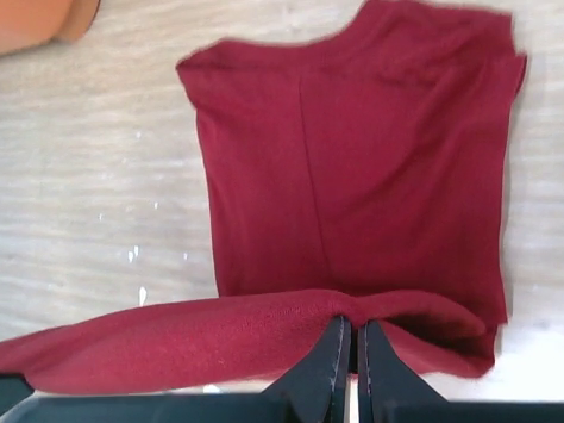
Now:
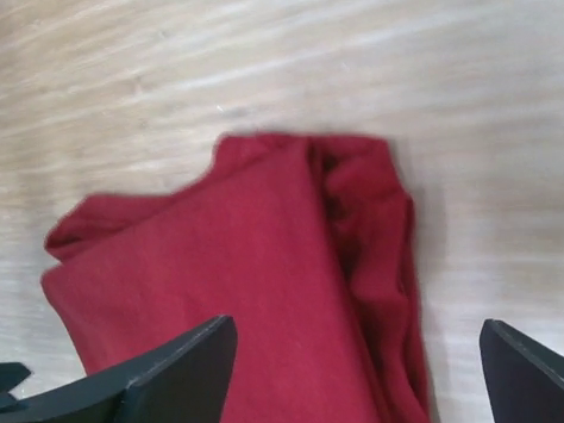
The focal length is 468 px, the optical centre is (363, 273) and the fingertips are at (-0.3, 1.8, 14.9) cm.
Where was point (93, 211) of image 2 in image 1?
[226, 52]
